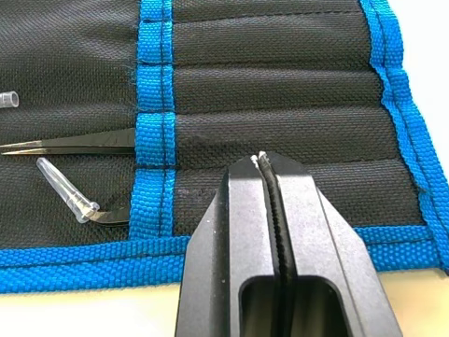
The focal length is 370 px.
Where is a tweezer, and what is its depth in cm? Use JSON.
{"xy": [113, 142], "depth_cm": 11.1}
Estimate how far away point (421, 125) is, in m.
0.115
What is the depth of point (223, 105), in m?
0.118
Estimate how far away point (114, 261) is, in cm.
9.5
